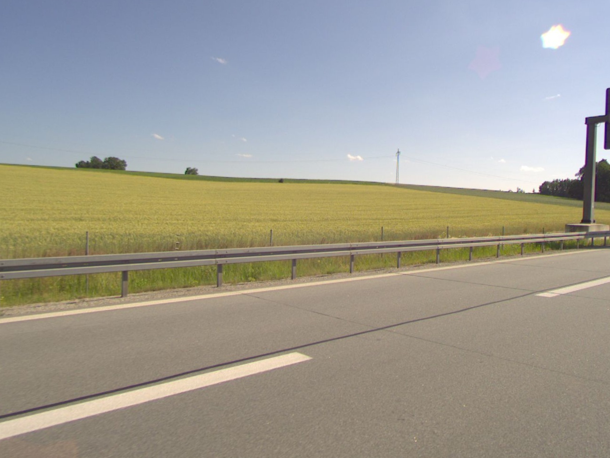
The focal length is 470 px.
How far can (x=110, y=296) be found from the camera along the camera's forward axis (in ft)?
30.8

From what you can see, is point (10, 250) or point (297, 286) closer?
point (297, 286)

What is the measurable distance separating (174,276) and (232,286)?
2.05 meters

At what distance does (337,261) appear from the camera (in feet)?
50.9

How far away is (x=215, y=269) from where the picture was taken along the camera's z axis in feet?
38.8

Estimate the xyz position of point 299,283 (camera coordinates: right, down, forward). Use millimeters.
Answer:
(-104, 1136, 10285)

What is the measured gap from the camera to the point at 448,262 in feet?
51.0

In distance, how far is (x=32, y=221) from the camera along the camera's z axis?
28.0 meters

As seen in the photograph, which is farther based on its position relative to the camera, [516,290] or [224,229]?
[224,229]

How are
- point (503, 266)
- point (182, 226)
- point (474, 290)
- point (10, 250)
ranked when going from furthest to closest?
point (182, 226), point (10, 250), point (503, 266), point (474, 290)

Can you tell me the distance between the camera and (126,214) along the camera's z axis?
38.0m

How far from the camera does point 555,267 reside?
13.6 metres

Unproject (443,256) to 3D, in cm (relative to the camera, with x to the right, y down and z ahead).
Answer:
(504, 97, 1698)

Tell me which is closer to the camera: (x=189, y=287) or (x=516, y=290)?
(x=516, y=290)

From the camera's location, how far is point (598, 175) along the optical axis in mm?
30993

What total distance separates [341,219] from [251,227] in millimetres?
15071

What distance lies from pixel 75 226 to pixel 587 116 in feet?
109

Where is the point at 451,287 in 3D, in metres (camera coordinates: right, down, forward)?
(3.06, 1.18, 9.78)

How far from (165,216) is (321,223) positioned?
12683mm

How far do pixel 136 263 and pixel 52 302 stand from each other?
1.58 meters

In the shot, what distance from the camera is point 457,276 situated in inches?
453

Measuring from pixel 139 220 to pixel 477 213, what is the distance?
4604 cm

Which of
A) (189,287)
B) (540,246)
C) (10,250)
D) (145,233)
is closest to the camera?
(189,287)
